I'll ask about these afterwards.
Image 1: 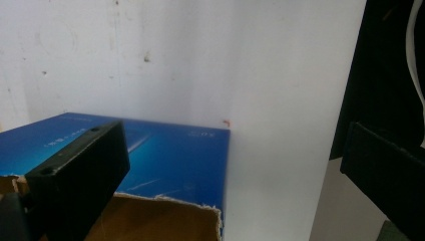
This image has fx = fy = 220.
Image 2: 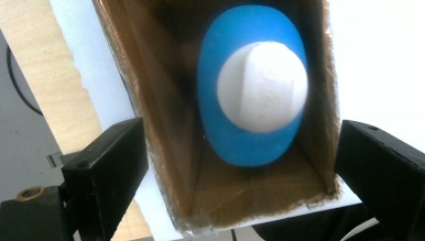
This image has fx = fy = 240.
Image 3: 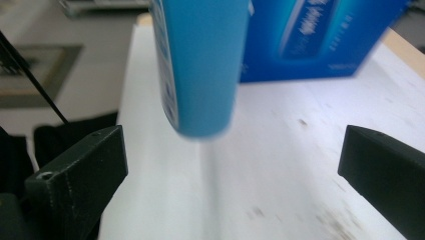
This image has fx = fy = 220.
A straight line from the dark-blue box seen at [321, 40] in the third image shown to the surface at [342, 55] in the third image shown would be 53 millimeters long.
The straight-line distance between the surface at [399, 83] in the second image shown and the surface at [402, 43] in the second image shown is 44 millimeters.
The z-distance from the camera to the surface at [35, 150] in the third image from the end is 201 millimeters.
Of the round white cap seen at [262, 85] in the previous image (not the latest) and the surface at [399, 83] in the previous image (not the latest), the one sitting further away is the surface at [399, 83] in the previous image (not the latest).
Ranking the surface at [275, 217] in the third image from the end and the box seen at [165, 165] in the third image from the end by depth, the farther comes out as the surface at [275, 217] in the third image from the end.
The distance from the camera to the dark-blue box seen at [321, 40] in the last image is 302 millimeters.
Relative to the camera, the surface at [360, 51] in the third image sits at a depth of 324 millimeters.
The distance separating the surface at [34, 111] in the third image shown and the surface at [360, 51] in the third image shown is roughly 1457 millimeters.
